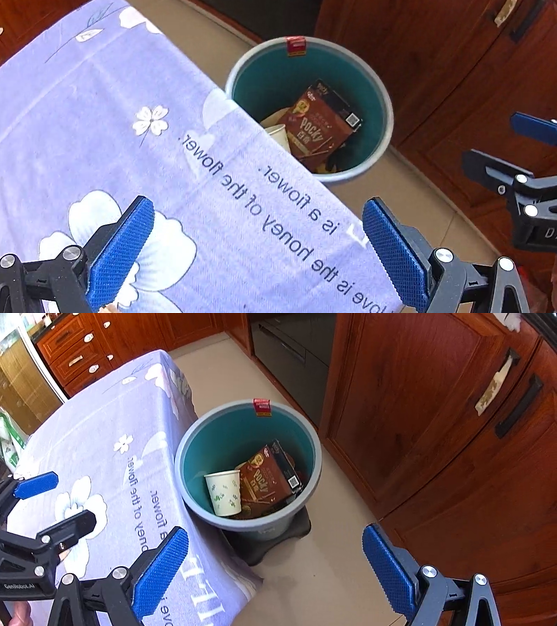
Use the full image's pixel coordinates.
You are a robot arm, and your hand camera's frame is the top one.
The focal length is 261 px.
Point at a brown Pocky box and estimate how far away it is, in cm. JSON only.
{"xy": [318, 124], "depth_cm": 41.5}
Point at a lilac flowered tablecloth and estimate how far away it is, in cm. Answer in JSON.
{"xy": [95, 129], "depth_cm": 24.1}
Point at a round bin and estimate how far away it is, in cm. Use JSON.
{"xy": [385, 124], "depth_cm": 32.6}
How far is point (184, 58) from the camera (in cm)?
29.2
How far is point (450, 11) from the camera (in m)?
0.346
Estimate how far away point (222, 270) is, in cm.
18.5
